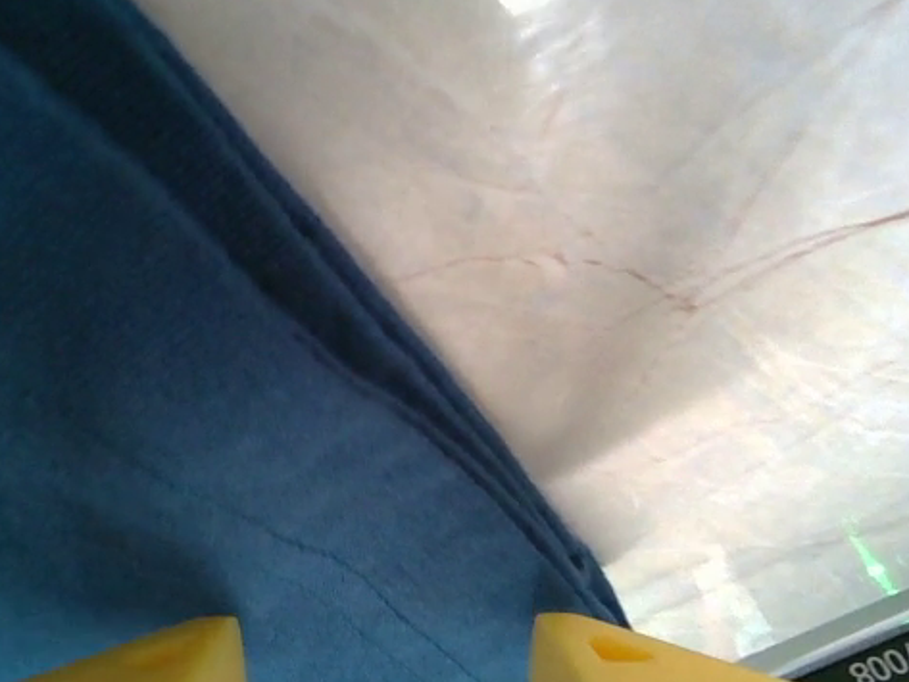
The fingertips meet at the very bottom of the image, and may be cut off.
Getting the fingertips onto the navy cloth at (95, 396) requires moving 2.4 centimeters to the left, 4.3 centimeters up and 1.3 centimeters back.
